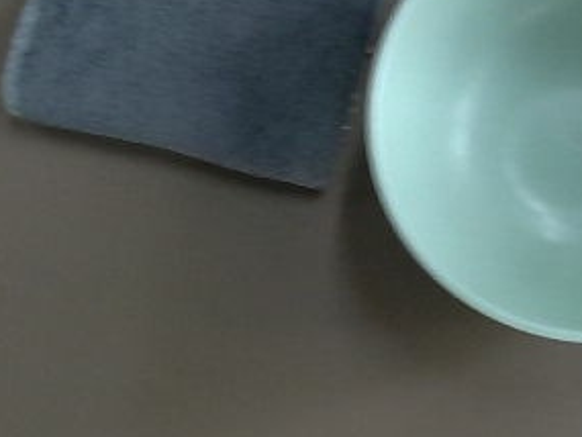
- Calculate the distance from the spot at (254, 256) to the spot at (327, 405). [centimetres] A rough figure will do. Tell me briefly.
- Measured point to point, the spot at (254, 256) and the spot at (327, 405) are 6 cm apart.
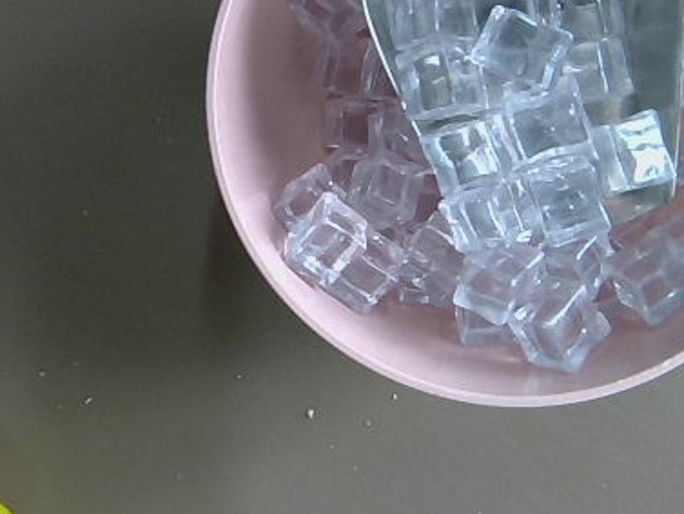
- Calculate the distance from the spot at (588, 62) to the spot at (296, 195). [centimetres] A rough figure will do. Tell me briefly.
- Measured point to point, the spot at (588, 62) and the spot at (296, 195) are 11 cm apart.
